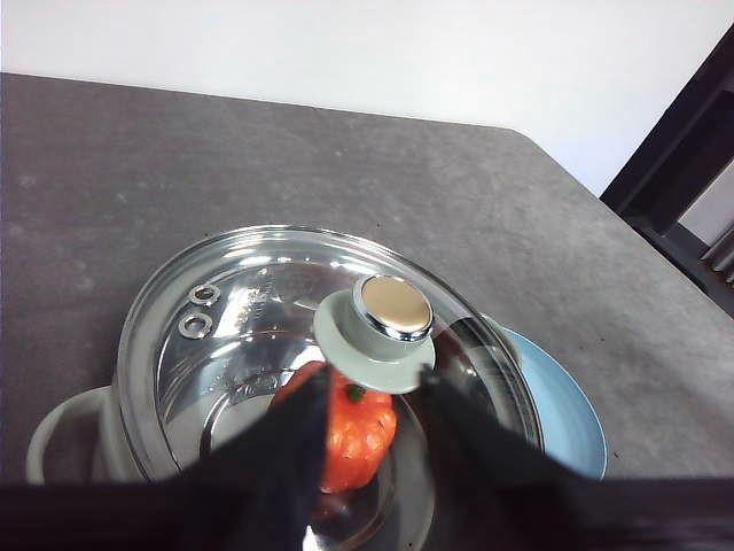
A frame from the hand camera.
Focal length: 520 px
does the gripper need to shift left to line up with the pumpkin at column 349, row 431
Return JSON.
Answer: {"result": true}
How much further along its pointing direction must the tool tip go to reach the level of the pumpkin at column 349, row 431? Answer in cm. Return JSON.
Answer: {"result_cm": 14.2}
